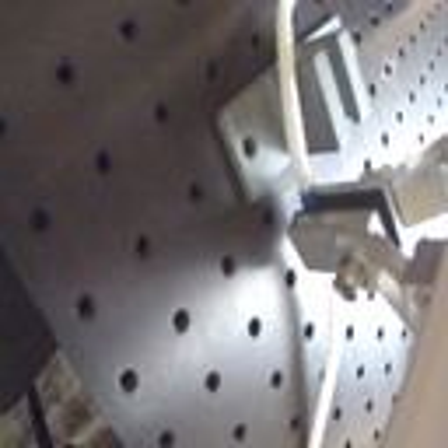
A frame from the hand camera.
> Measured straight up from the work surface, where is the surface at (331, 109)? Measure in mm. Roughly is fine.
About 28 mm
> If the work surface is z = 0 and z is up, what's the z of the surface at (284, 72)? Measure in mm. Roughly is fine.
About 20 mm
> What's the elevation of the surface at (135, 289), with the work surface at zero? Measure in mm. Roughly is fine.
About 0 mm
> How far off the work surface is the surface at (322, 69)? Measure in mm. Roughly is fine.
About 29 mm
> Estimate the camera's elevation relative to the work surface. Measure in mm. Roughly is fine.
About 112 mm
